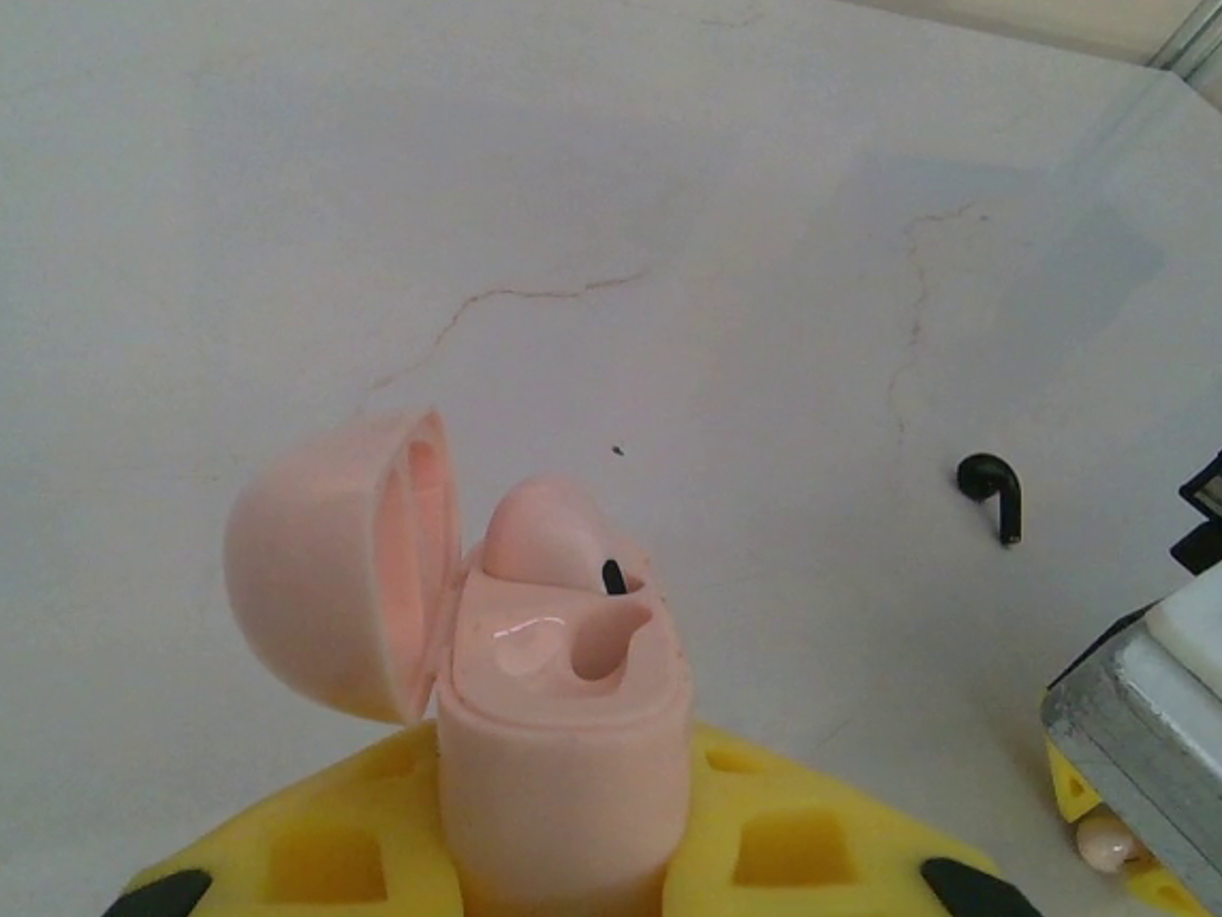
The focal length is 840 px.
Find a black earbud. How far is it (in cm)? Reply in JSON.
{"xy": [1009, 494], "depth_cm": 27.9}
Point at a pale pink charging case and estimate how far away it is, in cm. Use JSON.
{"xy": [556, 753], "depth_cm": 5.8}
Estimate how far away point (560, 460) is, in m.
0.241
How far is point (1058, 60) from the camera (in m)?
0.625
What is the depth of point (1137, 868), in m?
0.204
